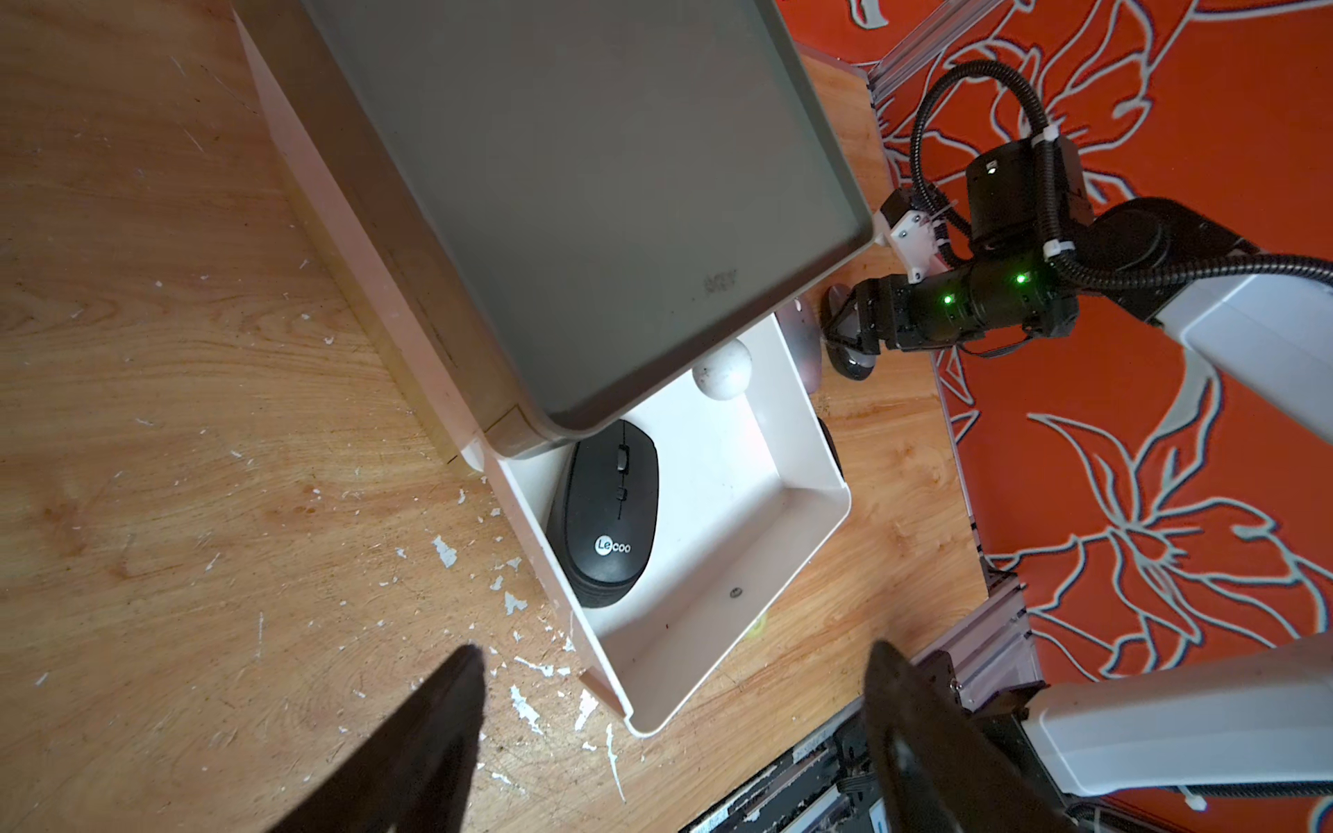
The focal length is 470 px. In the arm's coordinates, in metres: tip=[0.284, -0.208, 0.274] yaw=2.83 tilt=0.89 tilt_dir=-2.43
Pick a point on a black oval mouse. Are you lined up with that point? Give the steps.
Black oval mouse: at (604, 507)
Where the gripper would land if lowered vertically: (461, 576)
Offset right in the image ~ 0.052 m
Offset up in the image ~ 0.039 m
Image right, in the arm's axes = (cos(yaw), sin(yaw)) = (cos(2.83), sin(2.83)) = (-0.952, 0.307)
Image up, in the arm's axes = (-sin(yaw), cos(yaw)) = (-0.307, -0.952)
Move = offset right * image right + offset up * image up = 0.052 * (-0.952, 0.307) + 0.039 * (-0.307, -0.952) = (-0.061, -0.021) m
Goal = tip + move = (0.284, -0.208) + (-0.061, -0.021) = (0.223, -0.229) m
Length of the move = sqrt((-0.061)**2 + (-0.021)**2) = 0.065 m
Lined up (within 0.02 m)? 0.065 >= 0.02, so no
